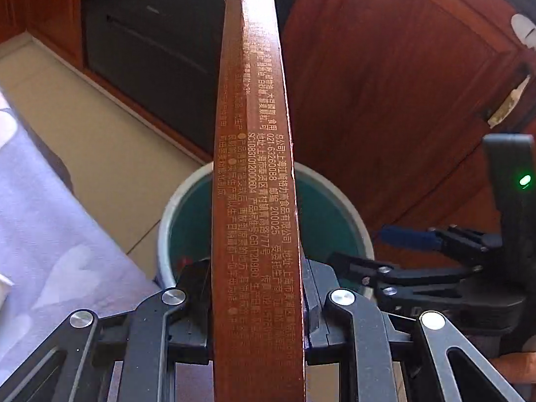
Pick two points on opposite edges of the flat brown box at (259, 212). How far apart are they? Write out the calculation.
True span ≈ 2.2 cm
Opposite edges: (212, 214), (297, 212)
Span in the image = sqrt((297 - 212)^2 + (214 - 212)^2) = 85 px
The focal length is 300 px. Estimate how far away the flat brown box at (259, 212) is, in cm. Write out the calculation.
Distance = focal length * true span / span in the image = 300 * 2.2 / 85 = 7.8 cm
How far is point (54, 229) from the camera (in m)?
0.188
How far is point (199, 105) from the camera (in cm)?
67.2
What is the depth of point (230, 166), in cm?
8.2
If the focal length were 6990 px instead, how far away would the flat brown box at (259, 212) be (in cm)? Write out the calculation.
Distance = focal length * true span / span in the image = 6990 * 2.2 / 85 = 180.9 cm
